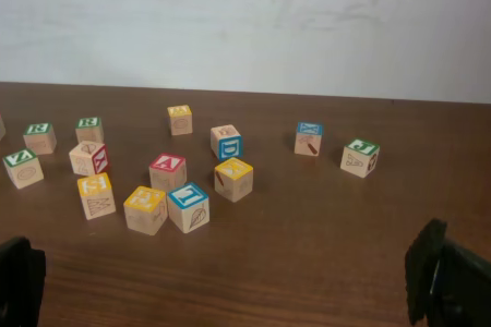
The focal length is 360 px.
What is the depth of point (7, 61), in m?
0.685
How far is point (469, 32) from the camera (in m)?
0.537
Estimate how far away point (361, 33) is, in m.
0.562
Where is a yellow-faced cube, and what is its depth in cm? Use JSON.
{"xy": [93, 185], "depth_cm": 35.8}
